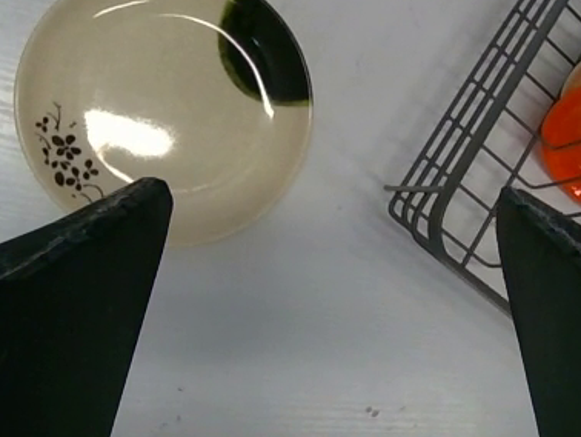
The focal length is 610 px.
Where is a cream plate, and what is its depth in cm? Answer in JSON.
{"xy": [154, 110], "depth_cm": 32.2}
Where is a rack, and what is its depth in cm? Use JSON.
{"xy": [509, 142], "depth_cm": 41.2}
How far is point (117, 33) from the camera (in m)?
0.317
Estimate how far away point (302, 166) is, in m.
0.353
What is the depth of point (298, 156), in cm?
34.7
